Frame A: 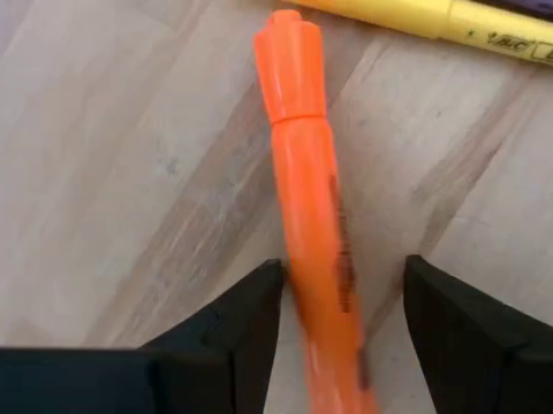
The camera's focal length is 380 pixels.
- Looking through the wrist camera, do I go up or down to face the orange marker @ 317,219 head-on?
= up
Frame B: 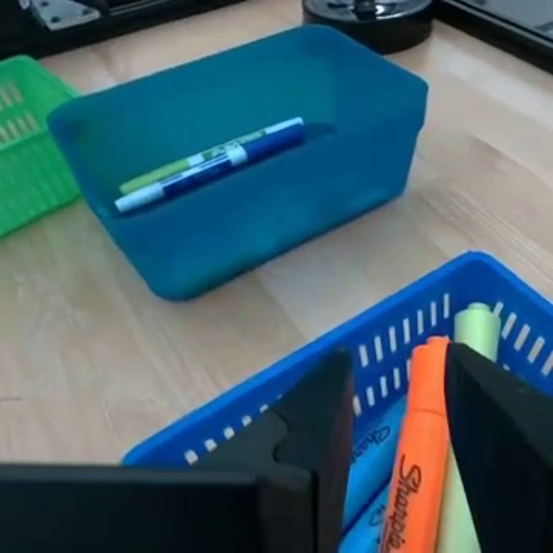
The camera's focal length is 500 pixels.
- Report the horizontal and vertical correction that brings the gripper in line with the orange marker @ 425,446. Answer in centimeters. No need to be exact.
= 2 right, 6 down
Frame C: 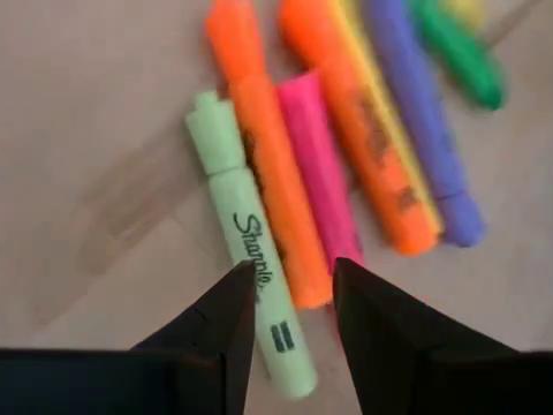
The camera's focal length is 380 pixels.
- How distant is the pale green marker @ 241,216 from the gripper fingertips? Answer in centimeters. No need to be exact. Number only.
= 4
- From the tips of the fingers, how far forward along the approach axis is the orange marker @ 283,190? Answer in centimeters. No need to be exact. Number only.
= 4
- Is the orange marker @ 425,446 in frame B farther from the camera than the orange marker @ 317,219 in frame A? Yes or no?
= yes
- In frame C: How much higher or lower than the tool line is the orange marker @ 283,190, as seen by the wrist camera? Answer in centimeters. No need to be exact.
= 1 up
